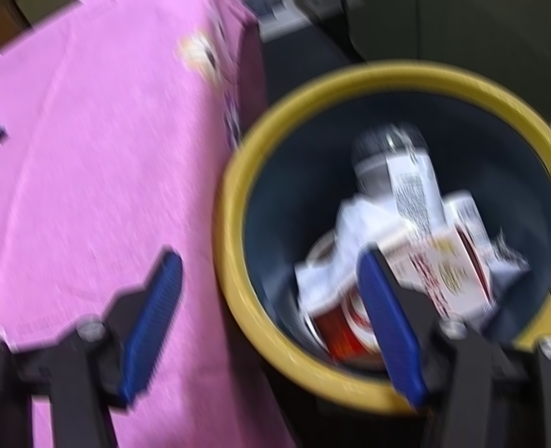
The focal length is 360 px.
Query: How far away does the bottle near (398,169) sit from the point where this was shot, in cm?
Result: 24.0cm, roughly.
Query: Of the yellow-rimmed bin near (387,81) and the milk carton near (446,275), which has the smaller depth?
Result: It looks like the milk carton is nearer.
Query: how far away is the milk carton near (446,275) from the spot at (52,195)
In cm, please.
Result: It comes to 24.6cm.
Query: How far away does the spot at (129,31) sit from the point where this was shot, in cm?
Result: It's 28.4cm away.
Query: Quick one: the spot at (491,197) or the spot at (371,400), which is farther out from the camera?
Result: It's the spot at (491,197).
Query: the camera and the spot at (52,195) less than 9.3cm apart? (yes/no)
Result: No.
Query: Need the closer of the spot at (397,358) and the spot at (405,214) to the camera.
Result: The spot at (397,358), it seems.
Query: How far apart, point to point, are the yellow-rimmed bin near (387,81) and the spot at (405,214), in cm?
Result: My estimate is 9.9cm.
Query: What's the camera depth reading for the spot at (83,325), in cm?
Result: I'd estimate 7.6cm.
